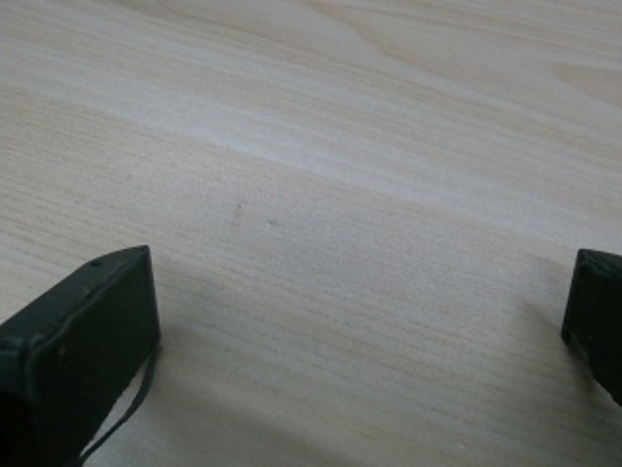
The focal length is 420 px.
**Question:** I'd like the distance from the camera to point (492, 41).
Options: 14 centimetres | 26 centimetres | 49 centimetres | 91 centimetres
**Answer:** 14 centimetres

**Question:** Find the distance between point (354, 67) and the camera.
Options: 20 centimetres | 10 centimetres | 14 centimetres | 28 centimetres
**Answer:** 14 centimetres

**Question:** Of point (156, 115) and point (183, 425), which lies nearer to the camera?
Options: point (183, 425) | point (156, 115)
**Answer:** point (183, 425)

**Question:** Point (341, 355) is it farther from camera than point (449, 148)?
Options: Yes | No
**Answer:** No

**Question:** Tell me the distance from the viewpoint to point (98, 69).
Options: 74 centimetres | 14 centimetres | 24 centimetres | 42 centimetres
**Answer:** 14 centimetres

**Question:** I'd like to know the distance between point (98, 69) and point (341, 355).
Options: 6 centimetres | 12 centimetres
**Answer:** 12 centimetres

